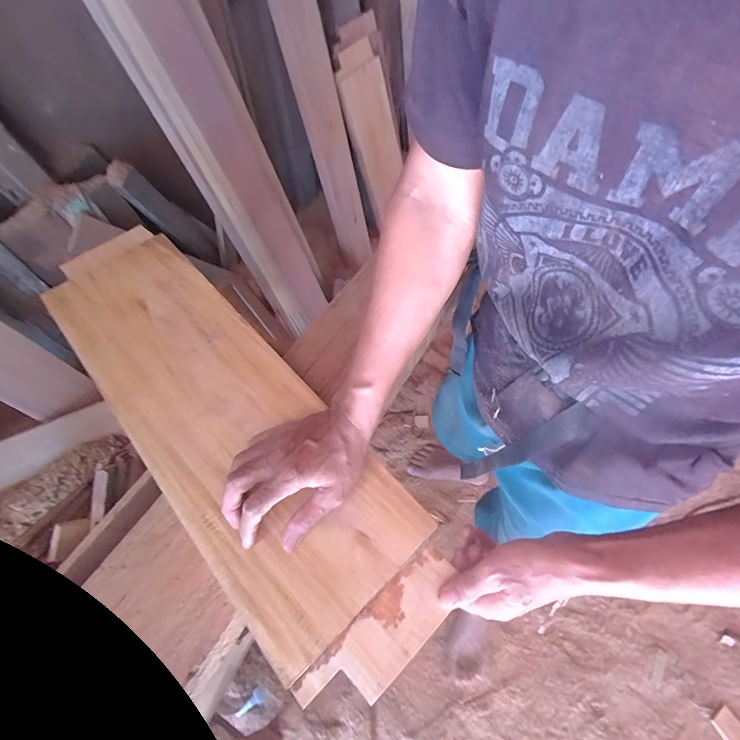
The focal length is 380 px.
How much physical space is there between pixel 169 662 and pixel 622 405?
0.446 metres

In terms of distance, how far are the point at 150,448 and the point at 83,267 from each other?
331 mm

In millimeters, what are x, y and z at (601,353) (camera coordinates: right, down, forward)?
(138, -10, 224)

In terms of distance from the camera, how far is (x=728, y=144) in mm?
135

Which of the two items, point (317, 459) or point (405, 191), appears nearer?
point (405, 191)

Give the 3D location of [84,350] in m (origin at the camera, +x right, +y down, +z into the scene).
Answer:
(-0.365, -0.025, 0.478)

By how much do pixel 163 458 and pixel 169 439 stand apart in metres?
0.021

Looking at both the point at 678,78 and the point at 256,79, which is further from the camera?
the point at 256,79

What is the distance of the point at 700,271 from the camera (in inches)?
6.54

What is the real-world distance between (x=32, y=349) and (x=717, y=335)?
1.283 m

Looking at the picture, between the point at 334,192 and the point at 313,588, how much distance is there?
114.0 centimetres

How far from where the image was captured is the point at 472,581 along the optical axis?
1.102 ft

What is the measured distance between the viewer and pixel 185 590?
1.244 feet

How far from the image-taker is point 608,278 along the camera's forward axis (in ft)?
0.714

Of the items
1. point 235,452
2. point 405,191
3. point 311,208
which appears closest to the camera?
point 405,191

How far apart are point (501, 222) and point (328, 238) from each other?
1323mm

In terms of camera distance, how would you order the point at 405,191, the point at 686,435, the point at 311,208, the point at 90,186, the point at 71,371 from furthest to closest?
the point at 311,208 > the point at 71,371 > the point at 90,186 > the point at 405,191 > the point at 686,435

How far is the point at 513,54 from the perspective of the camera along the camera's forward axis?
17.7 cm

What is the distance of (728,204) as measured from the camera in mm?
145

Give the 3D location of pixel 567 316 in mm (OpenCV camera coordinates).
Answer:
(136, -37, 258)

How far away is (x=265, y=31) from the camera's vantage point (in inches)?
41.47

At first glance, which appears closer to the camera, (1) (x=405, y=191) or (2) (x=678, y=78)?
(2) (x=678, y=78)

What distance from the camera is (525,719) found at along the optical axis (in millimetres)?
840
